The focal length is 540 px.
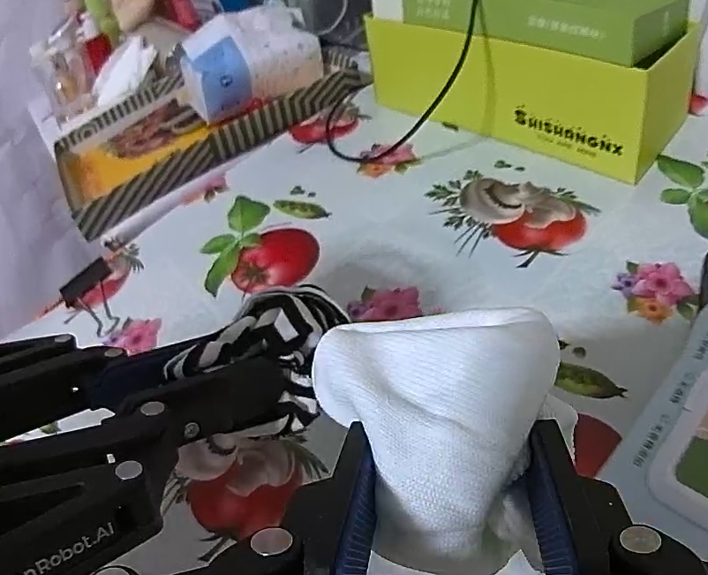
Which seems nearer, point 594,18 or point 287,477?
point 287,477

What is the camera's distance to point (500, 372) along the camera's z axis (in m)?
0.109

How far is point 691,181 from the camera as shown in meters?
0.358

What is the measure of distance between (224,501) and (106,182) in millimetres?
408

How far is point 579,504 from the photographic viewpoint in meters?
0.083

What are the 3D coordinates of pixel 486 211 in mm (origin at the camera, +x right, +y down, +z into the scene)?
(94, -55, 376)

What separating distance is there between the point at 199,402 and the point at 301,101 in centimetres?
42.9

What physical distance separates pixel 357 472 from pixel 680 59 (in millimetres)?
415

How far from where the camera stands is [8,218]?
1022 mm

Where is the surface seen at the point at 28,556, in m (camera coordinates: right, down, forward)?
(-0.069, 0.053, 0.086)

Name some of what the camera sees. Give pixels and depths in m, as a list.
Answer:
- white sock (442,404): 0.108 m

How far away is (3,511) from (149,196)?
0.425 m

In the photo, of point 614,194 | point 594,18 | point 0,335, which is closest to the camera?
point 594,18

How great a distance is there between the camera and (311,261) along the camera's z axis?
0.378m

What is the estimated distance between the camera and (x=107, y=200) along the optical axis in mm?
463

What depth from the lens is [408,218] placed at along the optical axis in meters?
0.388

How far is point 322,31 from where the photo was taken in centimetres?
61.2

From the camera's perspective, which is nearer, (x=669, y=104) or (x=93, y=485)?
(x=93, y=485)
